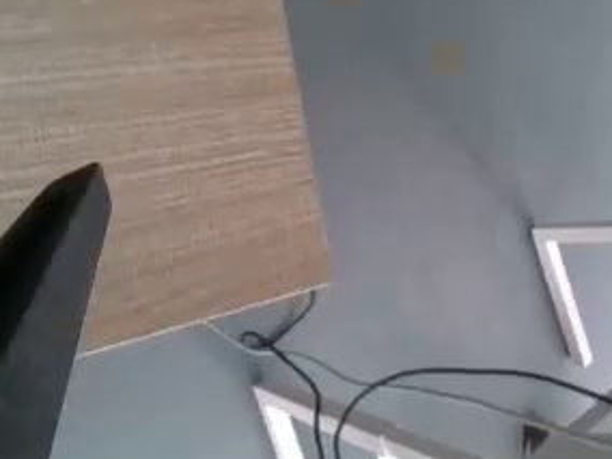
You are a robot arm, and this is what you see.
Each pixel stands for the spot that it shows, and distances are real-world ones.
Q1. How far from the spot at pixel (248,37) is the spot at pixel (358,345)?
A1. They're about 1.04 m apart.

Q2. Of the spot at pixel (580,130) and the spot at pixel (242,5), is the latter farther from the camera?
A2. no

Q3. Give me the range from the camera to the spot at pixel (451,266).
A3. 1.47 m, roughly.

Q4. At what distance from the camera does the spot at pixel (358,345) appear?
A4. Its depth is about 1.35 m.

Q5. For my depth test, please say which of the spot at pixel (511,145) and the spot at pixel (248,37) is the farther object.
A5. Looks like the spot at pixel (511,145).

Q6. Estimate the distance between the camera and the spot at pixel (524,279).
A6. It's roughly 1.58 m from the lens.

Q7. The spot at pixel (511,145) and the spot at pixel (580,130): distance?
A7. It's about 0.25 m.

Q8. how far apart the spot at pixel (242,5) and the spot at pixel (524,279)
A8. Roughly 1.35 m.

